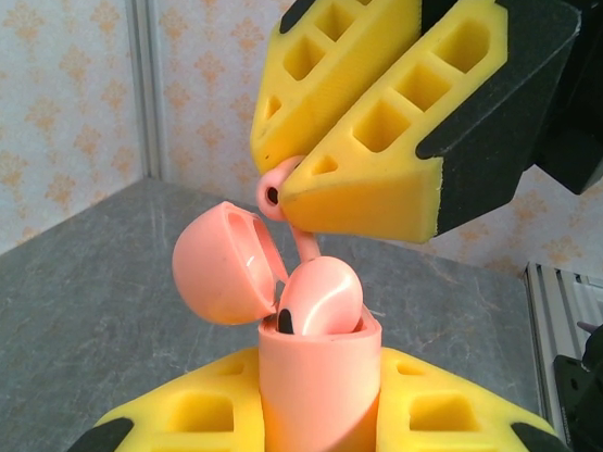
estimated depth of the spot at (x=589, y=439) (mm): 403
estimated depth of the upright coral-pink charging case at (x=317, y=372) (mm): 64
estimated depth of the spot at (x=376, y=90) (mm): 94
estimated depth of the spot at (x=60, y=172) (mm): 690
